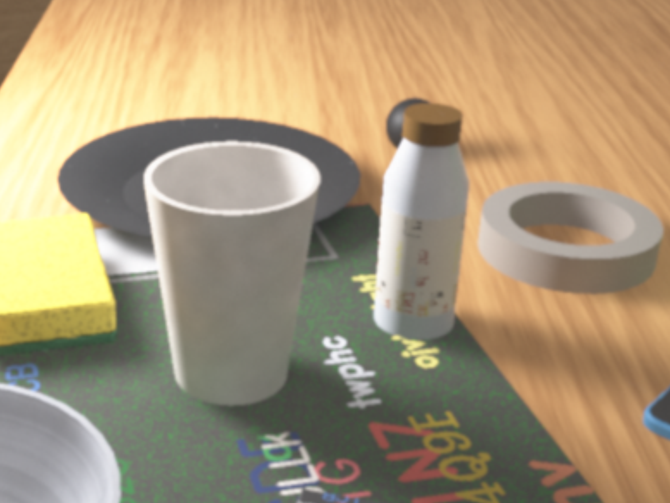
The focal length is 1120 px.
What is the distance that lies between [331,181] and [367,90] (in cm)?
23.1

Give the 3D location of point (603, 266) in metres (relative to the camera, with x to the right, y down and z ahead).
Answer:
(0.157, 0.009, 0.680)

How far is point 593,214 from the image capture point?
75.8 centimetres

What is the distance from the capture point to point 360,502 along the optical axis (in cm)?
42.8

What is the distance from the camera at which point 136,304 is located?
0.648 metres

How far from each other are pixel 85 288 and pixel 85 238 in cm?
6.1

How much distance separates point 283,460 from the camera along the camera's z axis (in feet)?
1.734

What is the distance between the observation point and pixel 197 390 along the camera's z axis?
56.5 centimetres

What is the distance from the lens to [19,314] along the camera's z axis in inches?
22.99

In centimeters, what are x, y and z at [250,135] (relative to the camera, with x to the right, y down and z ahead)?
(-6.4, -8.9, 85.2)

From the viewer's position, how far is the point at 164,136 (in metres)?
0.844

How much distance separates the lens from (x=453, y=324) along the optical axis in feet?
2.122

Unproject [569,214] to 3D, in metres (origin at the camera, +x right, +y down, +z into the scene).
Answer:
(0.154, -0.024, 0.765)

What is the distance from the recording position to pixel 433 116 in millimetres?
588
